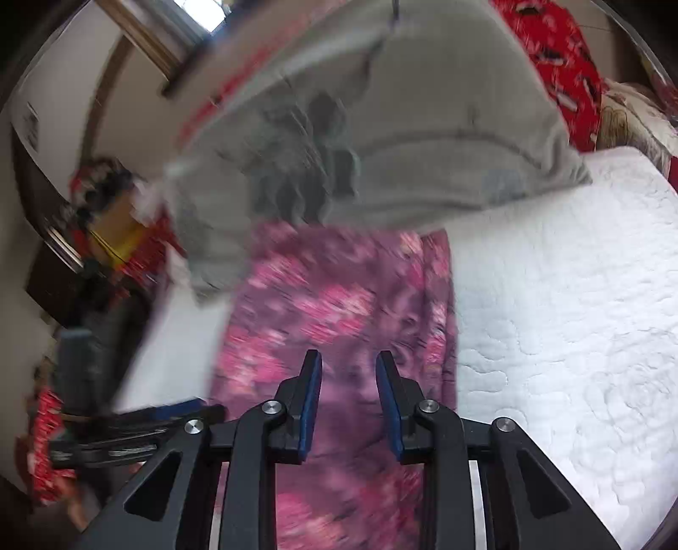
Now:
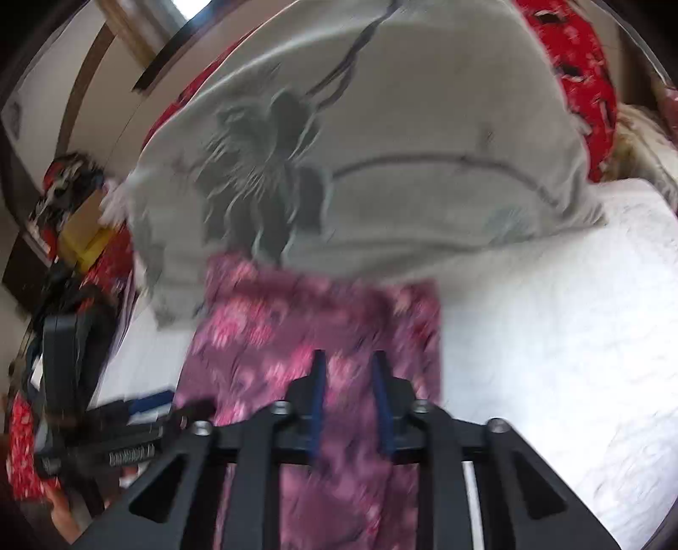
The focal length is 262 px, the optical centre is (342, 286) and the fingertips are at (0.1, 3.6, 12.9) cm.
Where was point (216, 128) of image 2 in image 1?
[260, 123]
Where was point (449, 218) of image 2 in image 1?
[452, 181]
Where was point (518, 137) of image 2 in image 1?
[501, 113]
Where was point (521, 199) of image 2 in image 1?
[509, 163]
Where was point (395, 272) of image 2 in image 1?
[413, 226]
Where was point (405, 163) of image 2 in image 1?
[415, 140]
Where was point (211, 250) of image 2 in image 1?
[258, 221]
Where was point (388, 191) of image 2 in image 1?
[405, 165]
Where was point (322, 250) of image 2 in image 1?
[354, 214]
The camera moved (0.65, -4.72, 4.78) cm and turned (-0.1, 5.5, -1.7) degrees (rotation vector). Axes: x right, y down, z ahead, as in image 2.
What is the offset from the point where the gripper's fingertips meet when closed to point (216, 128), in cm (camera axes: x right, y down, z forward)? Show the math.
Same point in image 1: (260, 123)
Lens distortion: too large to triangulate
Estimated depth ≈ 20.1 cm
Right of the camera ≈ -12.5 cm
Down from the camera ≈ -15.7 cm
From the fingertips = (right, down, depth) − fingertips = (-12.5, -15.7, 20.1) − (0.1, 3.6, 12.9) = (-12.6, -19.3, 7.2) cm
Would closing now pinch that exact spot? no
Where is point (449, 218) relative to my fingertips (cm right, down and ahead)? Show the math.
Same point in image 1: (452, 181)
Lens distortion: too large to triangulate
Estimated depth ≈ 18.5 cm
Right of the camera ≈ 8.3 cm
Down from the camera ≈ -5.2 cm
From the fingertips = (right, down, depth) − fingertips = (8.3, -5.2, 18.5) − (0.1, 3.6, 12.9) = (8.2, -8.8, 5.6) cm
Would closing now pinch that exact spot? no
